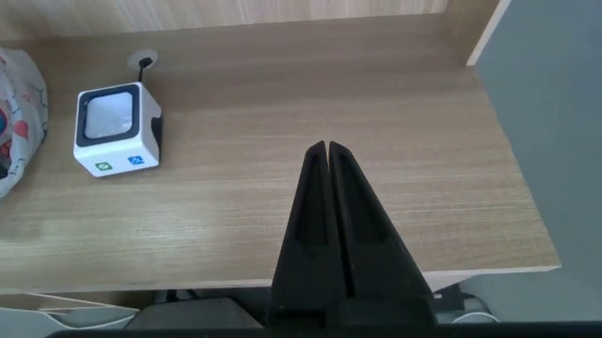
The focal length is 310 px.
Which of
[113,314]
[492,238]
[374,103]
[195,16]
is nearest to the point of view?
[492,238]

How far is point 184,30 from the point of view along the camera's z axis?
1.831 ft

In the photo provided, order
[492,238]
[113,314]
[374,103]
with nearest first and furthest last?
[492,238], [374,103], [113,314]

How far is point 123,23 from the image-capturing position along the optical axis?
1.893ft

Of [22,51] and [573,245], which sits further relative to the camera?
[573,245]

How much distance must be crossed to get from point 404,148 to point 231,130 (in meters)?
0.244

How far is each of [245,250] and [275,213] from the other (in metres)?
0.056

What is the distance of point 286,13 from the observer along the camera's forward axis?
1.869 feet

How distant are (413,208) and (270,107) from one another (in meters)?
0.247

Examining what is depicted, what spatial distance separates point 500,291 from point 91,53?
1.292m

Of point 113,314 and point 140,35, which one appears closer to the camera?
point 140,35

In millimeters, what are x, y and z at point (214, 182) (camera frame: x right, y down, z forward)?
(-112, 20, 405)

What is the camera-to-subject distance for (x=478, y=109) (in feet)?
1.464

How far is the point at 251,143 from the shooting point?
0.433 meters

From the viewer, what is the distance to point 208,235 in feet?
1.218

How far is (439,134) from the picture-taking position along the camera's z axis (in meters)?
0.427

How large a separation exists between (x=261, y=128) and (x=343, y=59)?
0.184 m

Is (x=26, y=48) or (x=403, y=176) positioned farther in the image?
(x=26, y=48)

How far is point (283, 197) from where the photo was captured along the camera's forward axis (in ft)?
1.285

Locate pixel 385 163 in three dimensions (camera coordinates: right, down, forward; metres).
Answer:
(0.113, -0.005, 0.408)

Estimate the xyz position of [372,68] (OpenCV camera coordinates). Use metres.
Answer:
(0.116, -0.159, 0.491)

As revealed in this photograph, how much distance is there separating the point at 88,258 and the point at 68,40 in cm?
43.2

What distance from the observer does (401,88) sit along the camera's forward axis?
468 millimetres
